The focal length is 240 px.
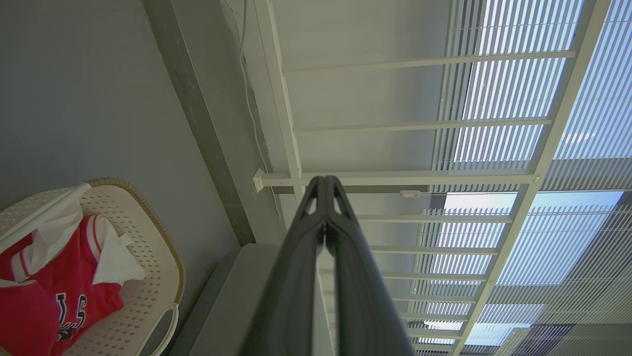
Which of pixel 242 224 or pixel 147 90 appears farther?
pixel 242 224

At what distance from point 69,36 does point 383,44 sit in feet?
2.737

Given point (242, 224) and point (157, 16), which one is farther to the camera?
point (242, 224)

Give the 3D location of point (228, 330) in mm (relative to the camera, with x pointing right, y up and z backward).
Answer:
(-204, -378, -548)

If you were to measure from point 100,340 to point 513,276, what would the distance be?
170.7cm

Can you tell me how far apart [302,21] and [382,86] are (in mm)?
375

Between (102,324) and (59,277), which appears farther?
(102,324)

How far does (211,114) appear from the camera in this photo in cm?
67.2

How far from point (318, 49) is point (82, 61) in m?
0.685

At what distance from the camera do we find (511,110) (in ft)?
2.633

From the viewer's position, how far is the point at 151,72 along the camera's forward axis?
22.14 inches

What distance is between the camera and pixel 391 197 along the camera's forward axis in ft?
3.687

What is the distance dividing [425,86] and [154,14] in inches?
33.88

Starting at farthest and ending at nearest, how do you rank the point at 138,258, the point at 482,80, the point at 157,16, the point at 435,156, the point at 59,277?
the point at 435,156 → the point at 482,80 → the point at 157,16 → the point at 138,258 → the point at 59,277

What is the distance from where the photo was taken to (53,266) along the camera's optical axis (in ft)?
1.067

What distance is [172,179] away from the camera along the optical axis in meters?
0.620

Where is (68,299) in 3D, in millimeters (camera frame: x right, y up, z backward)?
(-358, -190, -324)

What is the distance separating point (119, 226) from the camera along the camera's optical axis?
415 mm

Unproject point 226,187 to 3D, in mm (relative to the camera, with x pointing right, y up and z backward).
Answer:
(-295, -60, -793)

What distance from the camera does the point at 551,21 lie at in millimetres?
657

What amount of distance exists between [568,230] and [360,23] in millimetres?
1352

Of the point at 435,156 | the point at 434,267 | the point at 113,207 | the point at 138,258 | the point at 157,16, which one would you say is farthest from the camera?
the point at 434,267

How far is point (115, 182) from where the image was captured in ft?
1.087
